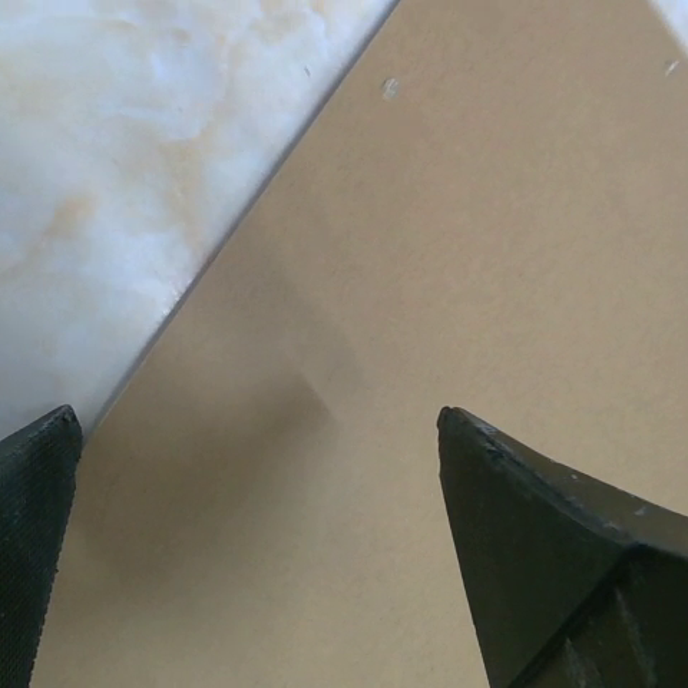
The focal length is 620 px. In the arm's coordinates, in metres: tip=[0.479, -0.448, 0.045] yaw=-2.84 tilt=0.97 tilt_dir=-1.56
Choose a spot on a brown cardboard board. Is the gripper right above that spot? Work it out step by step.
Brown cardboard board: pixel (521, 251)
Where the gripper would land: (229, 418)
Offset right in the image ≈ 0.104 m
Offset up in the image ≈ 0.055 m
Image right, in the arm's axes = (cos(yaw), sin(yaw)) = (cos(-2.84), sin(-2.84)) = (-0.955, -0.297)
Image up, in the arm's axes = (-sin(yaw), cos(yaw)) = (0.297, -0.955)
Move = offset right · image right + offset up · image up = 0.104 · (-0.955, -0.297) + 0.055 · (0.297, -0.955) = (-0.083, -0.083) m
Target = tip + move = (0.479, -0.448) + (-0.083, -0.083) = (0.396, -0.531) m
Length of the move = √((-0.083)² + (-0.083)²) = 0.117 m
Lined up (within 0.02 m)? 0.117 ≥ 0.02, so no
